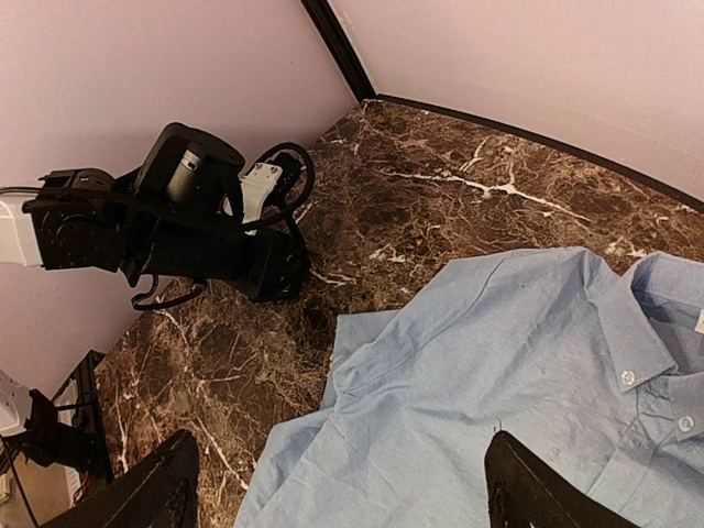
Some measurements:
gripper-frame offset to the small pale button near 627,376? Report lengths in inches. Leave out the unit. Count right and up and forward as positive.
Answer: (8.5, -3.3, 4.0)
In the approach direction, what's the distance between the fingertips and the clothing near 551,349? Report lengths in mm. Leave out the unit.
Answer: 150
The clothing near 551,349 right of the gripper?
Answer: Yes.
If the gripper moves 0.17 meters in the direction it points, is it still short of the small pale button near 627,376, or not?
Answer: No.
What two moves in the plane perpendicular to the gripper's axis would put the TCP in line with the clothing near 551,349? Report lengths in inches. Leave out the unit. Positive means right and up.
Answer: (6.6, -3.5)
